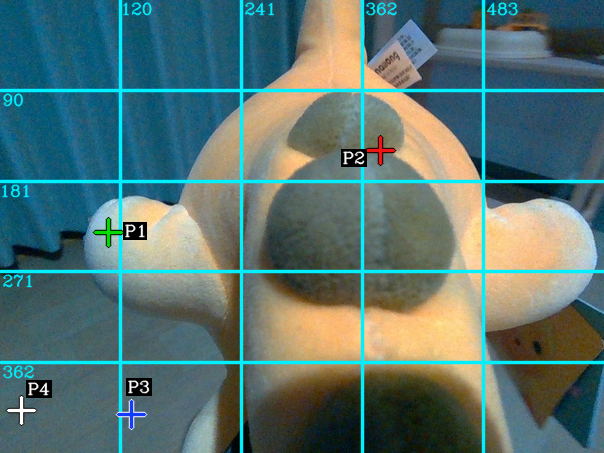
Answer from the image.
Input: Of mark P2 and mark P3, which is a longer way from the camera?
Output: Mark P3
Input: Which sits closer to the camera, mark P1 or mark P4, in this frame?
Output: Mark P1
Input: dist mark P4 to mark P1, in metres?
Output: 0.75m
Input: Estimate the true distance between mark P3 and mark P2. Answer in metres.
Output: 0.73m
